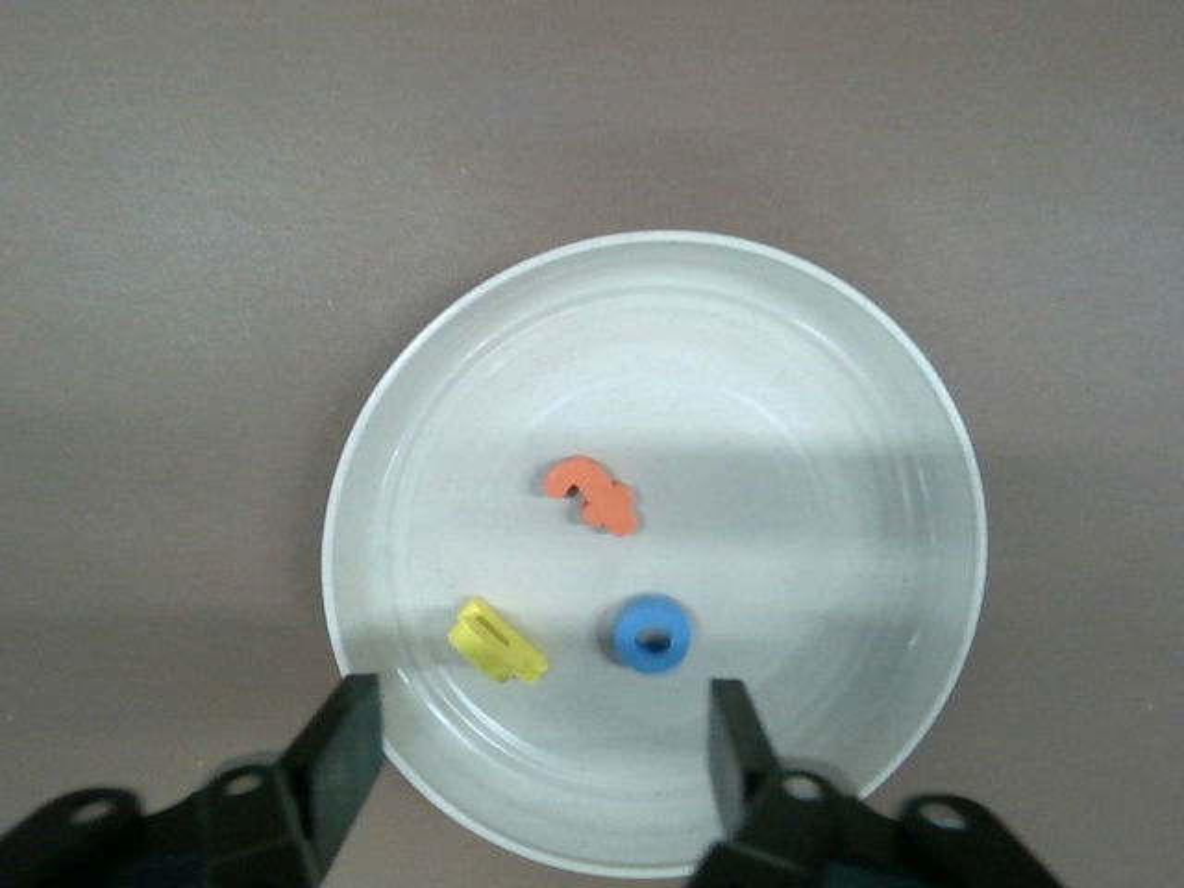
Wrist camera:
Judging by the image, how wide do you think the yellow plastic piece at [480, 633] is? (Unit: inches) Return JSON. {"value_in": 0.6}
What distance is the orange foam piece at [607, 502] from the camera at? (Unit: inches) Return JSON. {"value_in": 8.9}
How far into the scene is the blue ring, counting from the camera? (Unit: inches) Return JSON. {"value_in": 9.3}
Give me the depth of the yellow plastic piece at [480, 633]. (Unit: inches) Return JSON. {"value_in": 8.9}
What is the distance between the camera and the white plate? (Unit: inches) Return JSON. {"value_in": 8.8}
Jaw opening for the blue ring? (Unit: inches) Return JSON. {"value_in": 1.0}
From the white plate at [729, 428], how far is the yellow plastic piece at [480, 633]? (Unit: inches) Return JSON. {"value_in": 4.0}
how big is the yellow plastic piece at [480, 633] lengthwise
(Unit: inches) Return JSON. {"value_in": 1.3}
